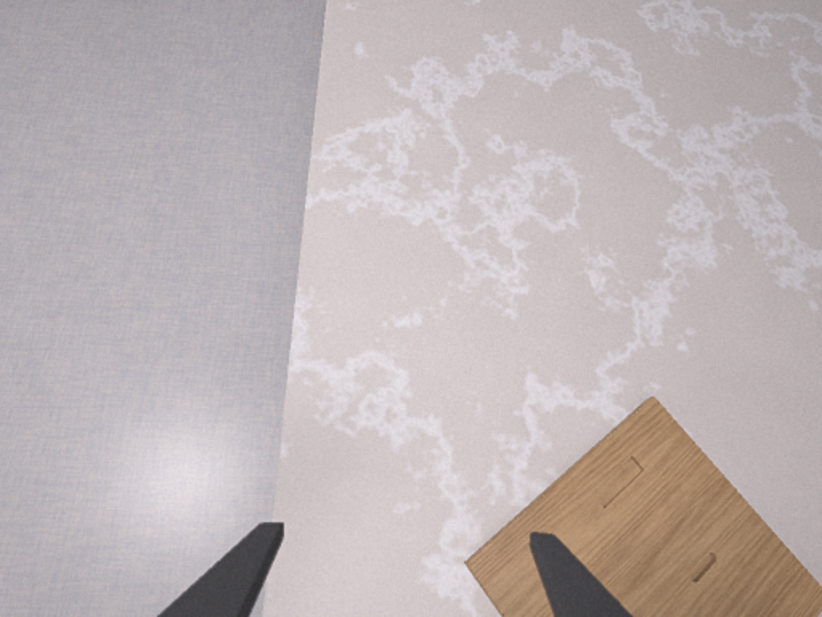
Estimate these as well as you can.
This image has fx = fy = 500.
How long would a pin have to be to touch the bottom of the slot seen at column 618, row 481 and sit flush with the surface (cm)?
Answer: About 0.4 cm.
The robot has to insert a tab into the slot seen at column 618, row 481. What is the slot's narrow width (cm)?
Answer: About 1.3 cm.
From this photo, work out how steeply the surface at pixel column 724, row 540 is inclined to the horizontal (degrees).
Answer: About 0 degrees.
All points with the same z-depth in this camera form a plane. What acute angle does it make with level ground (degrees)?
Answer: About 24 degrees.
